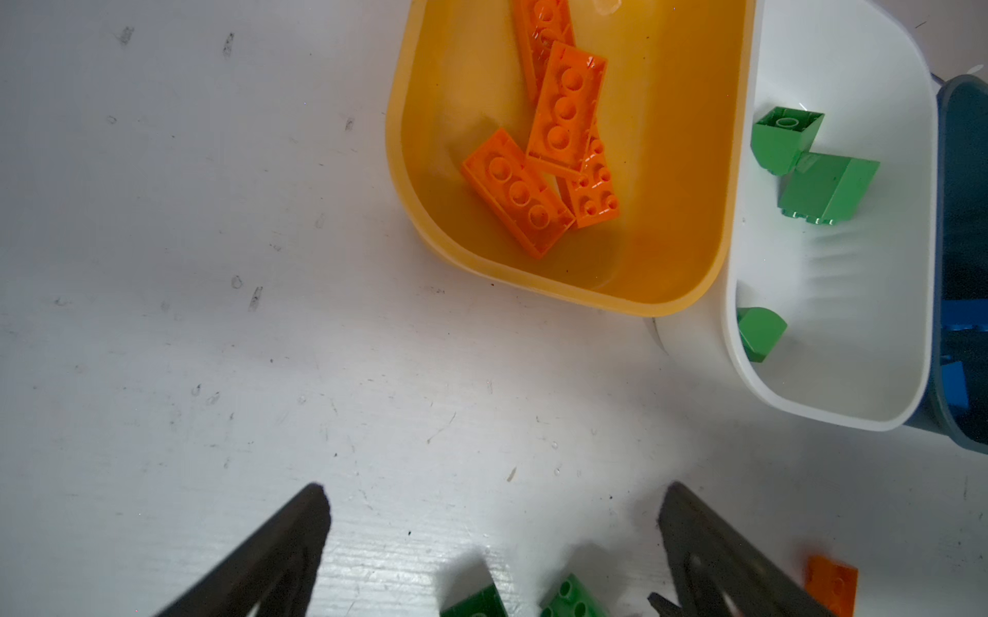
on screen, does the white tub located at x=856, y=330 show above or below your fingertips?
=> The white tub located at x=856, y=330 appears above the fingertips in the picture.
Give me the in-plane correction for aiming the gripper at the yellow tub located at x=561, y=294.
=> About 2.9 centimetres to the right and 2.7 centimetres up.
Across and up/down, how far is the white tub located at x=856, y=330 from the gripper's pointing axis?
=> The in-plane displacement from the gripper axis to the white tub located at x=856, y=330 amounts to 25.3 centimetres to the right and 3.7 centimetres down.
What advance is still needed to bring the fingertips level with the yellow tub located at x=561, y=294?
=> 6.4 centimetres in the pointing direction.
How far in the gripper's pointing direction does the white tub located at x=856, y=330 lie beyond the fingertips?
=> 14.0 centimetres forward.
